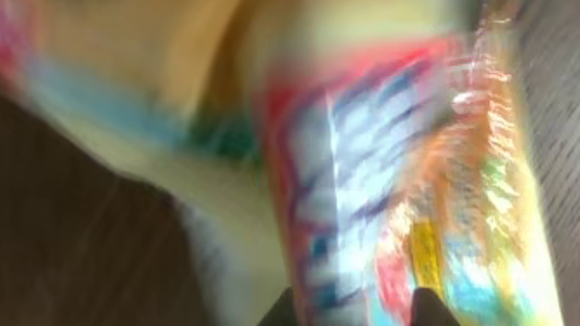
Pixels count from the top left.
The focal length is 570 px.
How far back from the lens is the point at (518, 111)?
153 millimeters

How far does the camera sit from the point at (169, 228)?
159 millimeters

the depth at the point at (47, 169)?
155 millimeters

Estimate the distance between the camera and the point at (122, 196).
157 millimeters

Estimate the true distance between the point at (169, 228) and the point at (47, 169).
35 millimeters

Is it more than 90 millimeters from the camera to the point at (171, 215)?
yes

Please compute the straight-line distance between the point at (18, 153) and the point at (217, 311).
67 millimeters

